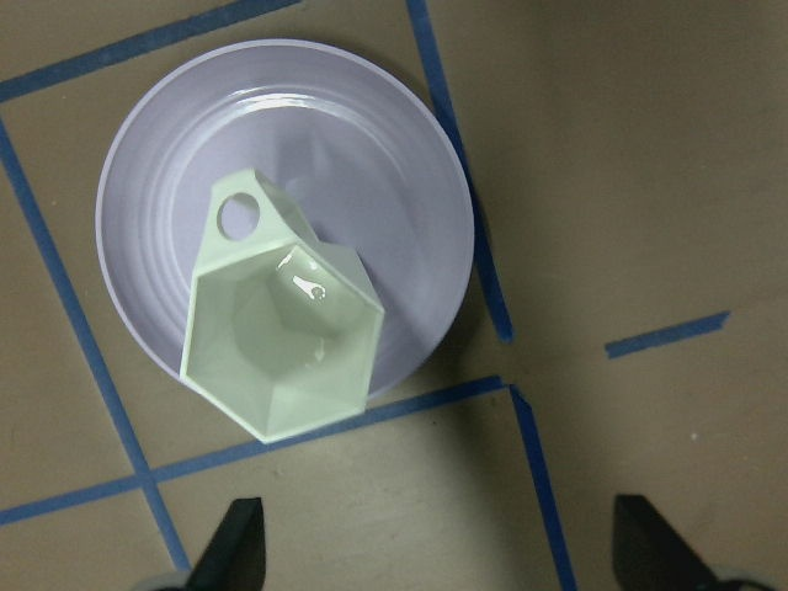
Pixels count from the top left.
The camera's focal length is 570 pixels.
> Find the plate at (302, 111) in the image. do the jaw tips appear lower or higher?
Lower.
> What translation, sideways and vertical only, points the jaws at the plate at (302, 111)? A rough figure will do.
Left by 64mm, then up by 142mm.
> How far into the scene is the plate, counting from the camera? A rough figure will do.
Around 308mm.
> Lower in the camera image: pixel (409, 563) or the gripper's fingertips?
Pixel (409, 563).
